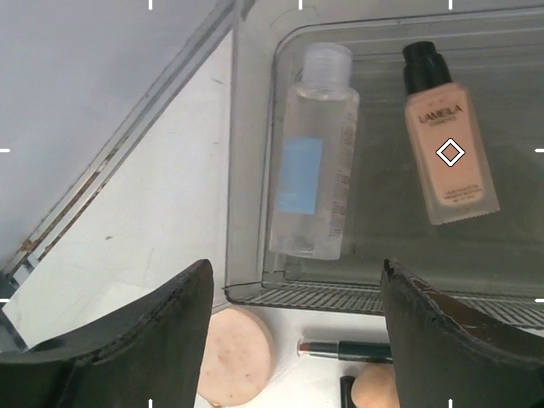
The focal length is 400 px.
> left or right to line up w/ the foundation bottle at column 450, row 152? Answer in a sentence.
The lateral correction needed for the foundation bottle at column 450, row 152 is to the right.
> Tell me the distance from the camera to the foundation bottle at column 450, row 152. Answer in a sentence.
In camera coordinates, the foundation bottle at column 450, row 152 has a depth of 19.9 cm.
